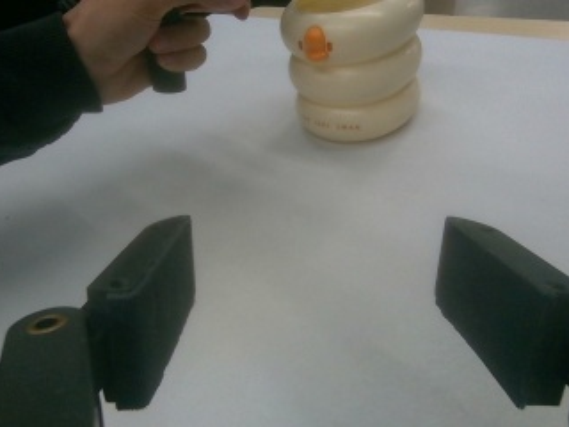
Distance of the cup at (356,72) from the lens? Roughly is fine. The camera is 270 mm from the cup at (356,72).
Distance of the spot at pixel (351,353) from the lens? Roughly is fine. The camera is 193 mm from the spot at pixel (351,353).
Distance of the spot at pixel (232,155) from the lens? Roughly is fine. The camera is 336 mm from the spot at pixel (232,155).
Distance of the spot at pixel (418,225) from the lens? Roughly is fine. The camera is 243 mm from the spot at pixel (418,225).
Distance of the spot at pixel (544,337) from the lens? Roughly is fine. The camera is 69 mm from the spot at pixel (544,337).
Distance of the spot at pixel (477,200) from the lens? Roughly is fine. The camera is 248 mm from the spot at pixel (477,200).
